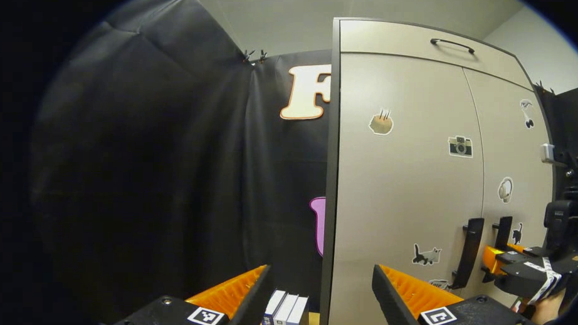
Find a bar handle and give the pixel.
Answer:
[453,42]

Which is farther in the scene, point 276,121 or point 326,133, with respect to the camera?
point 276,121

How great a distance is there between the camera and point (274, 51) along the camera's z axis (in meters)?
1.001

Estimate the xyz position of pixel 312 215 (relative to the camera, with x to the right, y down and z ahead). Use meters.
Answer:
(0.085, 0.225, 0.725)

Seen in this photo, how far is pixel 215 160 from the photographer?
0.708 metres

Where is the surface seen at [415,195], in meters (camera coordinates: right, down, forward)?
(0.187, 0.053, 0.250)

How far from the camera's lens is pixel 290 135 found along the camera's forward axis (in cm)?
79.8

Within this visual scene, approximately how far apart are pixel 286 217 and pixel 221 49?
81.3 cm

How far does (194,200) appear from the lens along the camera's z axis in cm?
58.8

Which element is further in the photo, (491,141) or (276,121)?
(276,121)

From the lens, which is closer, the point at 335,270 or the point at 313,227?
the point at 335,270

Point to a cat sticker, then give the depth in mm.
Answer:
[426,255], 227 mm

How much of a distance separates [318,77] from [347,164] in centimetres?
64.8

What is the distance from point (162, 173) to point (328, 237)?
1.499 ft

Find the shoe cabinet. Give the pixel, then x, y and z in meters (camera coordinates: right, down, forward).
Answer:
(333,202), at (0.064, 0.067, 0.282)

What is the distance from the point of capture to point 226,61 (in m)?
0.712

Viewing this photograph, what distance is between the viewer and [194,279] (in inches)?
20.39

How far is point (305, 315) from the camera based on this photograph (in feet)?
1.465

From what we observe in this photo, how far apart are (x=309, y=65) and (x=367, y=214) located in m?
0.833

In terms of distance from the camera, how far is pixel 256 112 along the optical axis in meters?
0.872
